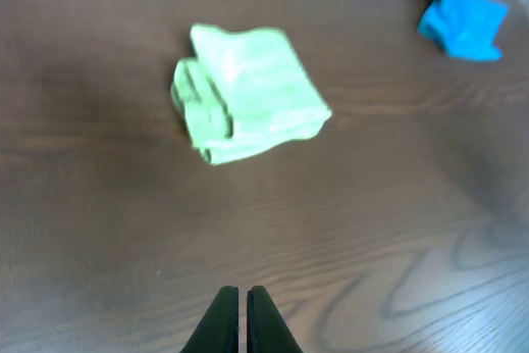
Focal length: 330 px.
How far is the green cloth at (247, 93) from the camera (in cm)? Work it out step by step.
Real span ≈ 12.1 cm
Opposite edges: (229, 33), (265, 150)
Span in pixels = √((265 - 229)² + (150 - 33)²) = 122 px
Distance from the camera = focal length × real span / span in pixels = 330 × 12.1 / 122 = 32.7 cm
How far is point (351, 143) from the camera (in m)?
0.411
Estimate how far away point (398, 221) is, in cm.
40.6
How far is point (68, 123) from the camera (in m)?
0.285
